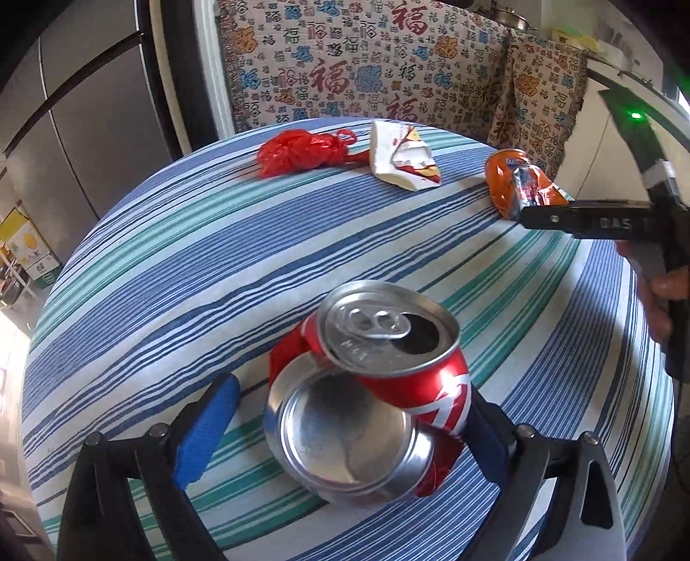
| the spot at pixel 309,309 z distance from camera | 14 cm. |
